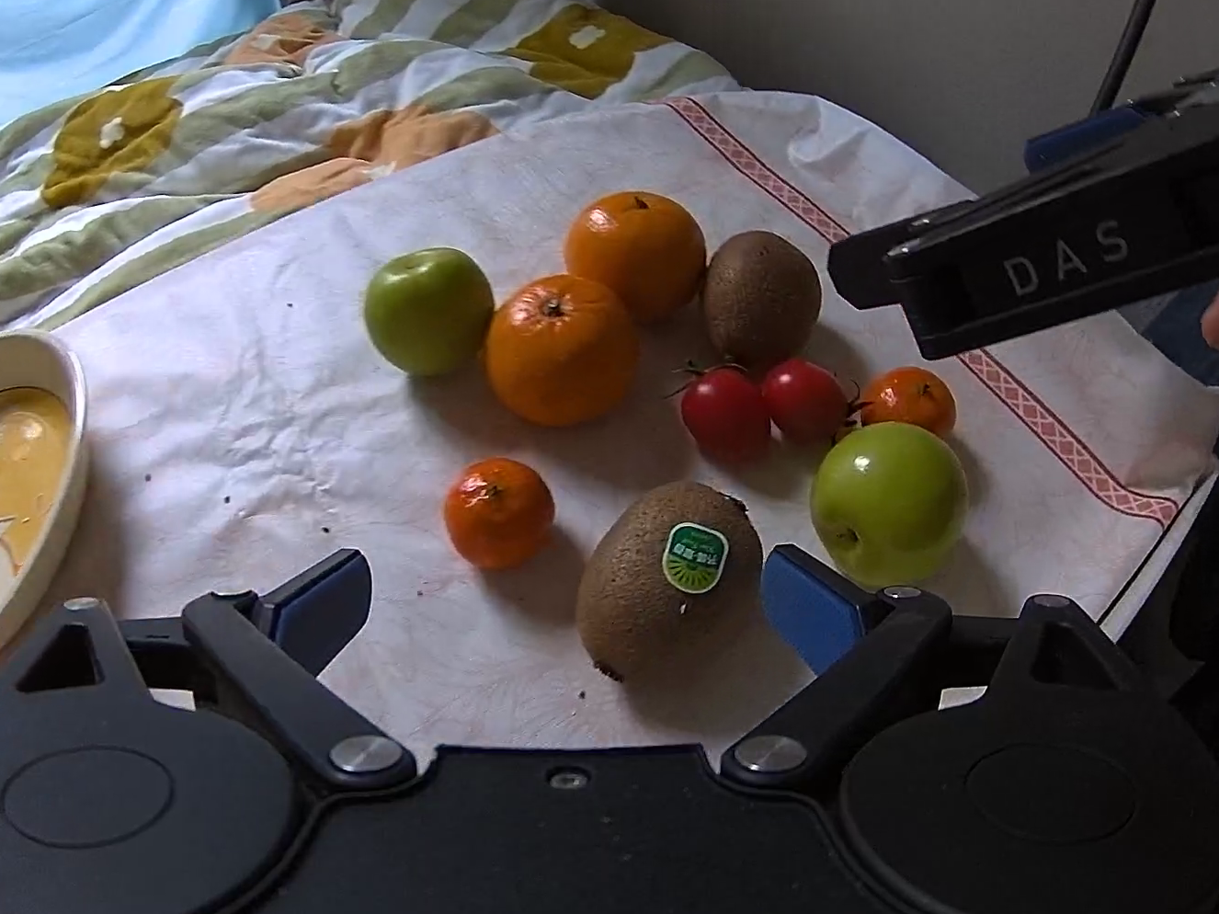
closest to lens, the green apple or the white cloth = The green apple
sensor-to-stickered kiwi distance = 18.7 cm
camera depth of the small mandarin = 21.4 cm
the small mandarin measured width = 3.6 cm
